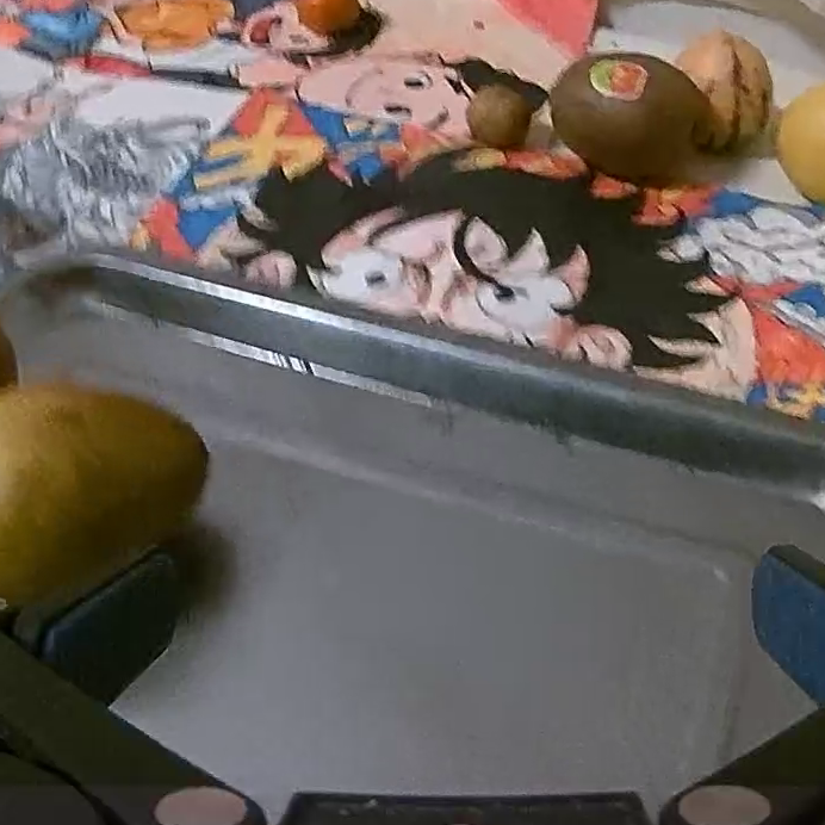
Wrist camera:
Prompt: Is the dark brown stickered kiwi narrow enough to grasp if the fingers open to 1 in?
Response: No.

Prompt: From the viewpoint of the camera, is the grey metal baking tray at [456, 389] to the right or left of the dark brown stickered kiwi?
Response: left

